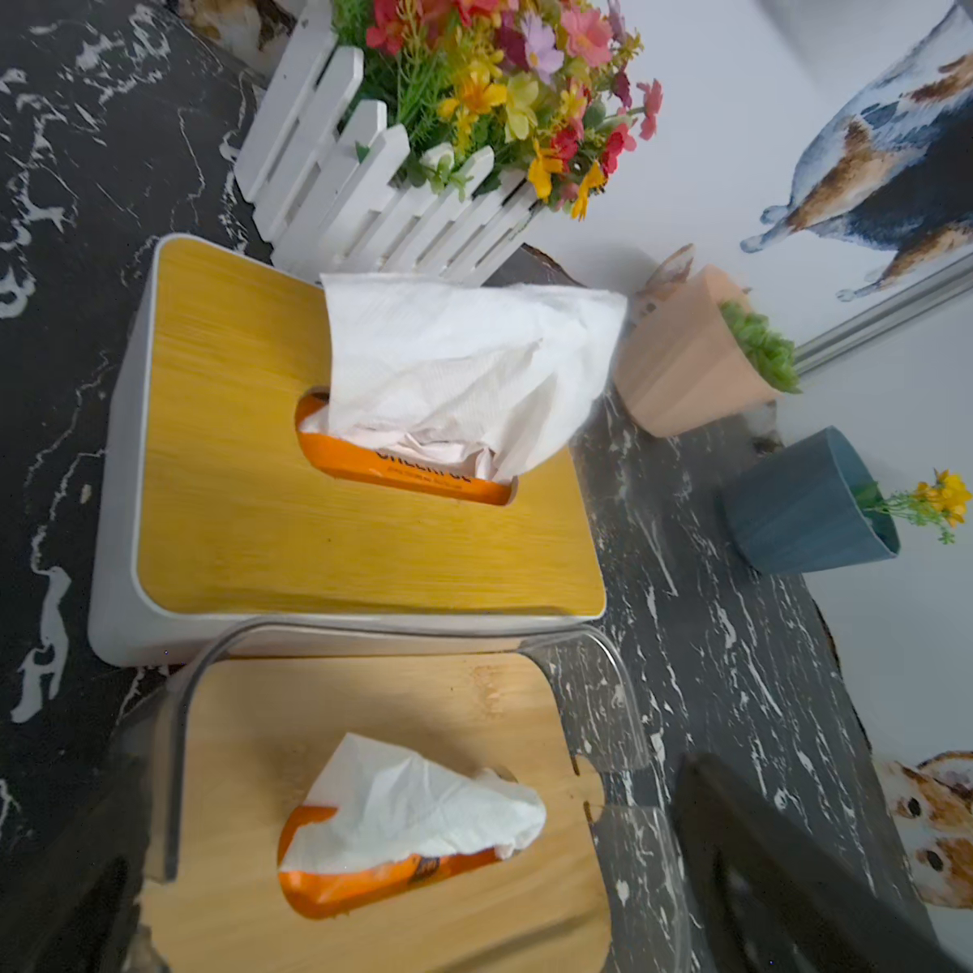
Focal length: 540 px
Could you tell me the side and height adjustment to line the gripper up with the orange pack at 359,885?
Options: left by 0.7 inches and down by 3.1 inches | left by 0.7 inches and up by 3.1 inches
left by 0.7 inches and down by 3.1 inches
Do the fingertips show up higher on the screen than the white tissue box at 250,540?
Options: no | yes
no
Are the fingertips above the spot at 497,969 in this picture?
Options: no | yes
yes
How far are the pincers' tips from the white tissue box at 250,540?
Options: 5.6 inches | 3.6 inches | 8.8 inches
3.6 inches
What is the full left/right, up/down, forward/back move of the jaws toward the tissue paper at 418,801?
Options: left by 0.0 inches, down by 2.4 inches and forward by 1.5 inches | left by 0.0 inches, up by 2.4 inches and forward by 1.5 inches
left by 0.0 inches, down by 2.4 inches and forward by 1.5 inches
